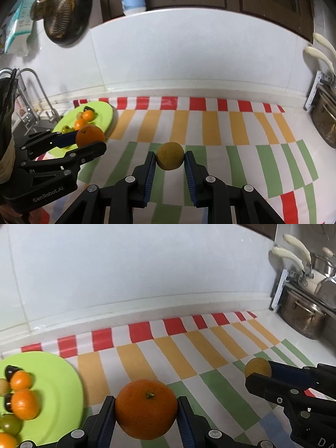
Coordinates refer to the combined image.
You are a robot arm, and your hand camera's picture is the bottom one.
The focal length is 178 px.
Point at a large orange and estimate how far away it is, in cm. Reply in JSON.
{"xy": [146, 409], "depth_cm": 9.3}
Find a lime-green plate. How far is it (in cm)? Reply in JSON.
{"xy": [60, 384], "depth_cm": 22.8}
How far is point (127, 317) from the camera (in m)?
0.331
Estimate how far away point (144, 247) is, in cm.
26.8
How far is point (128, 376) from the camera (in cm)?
26.6
